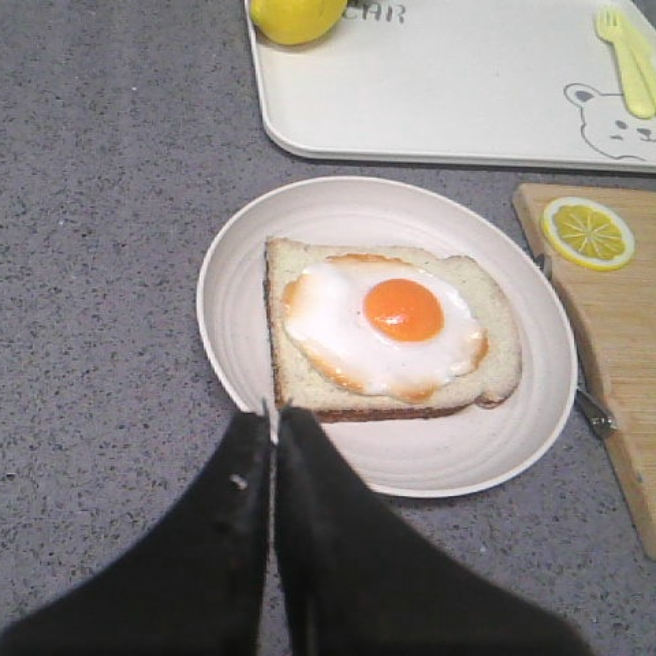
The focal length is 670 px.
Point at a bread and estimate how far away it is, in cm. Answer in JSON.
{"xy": [299, 386], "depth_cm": 31.9}
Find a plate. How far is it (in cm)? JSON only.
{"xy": [466, 451], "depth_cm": 32.5}
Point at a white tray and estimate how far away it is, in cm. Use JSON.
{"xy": [499, 82], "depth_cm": 53.5}
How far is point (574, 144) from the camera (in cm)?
50.1
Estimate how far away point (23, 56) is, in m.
0.464
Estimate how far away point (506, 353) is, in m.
0.349
